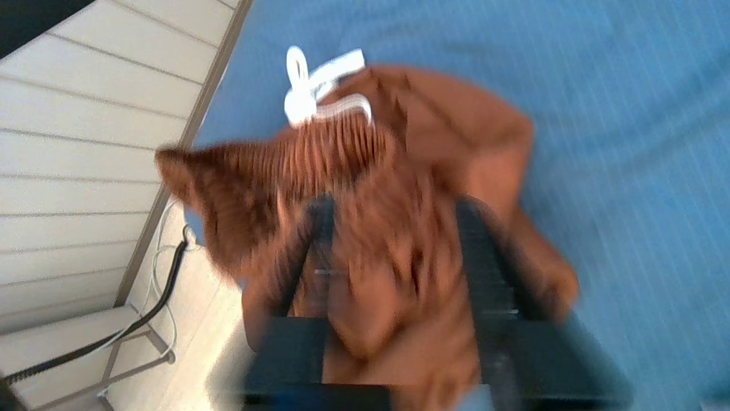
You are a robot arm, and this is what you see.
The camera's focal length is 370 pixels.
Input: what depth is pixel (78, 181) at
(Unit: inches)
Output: 41.6 inches
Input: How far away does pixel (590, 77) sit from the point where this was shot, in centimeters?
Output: 22.9 centimeters
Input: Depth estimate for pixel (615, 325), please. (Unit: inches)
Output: 8.8 inches
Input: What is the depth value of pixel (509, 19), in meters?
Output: 0.243 meters
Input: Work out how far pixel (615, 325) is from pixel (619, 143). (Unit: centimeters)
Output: 11.2 centimeters
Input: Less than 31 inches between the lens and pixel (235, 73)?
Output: yep
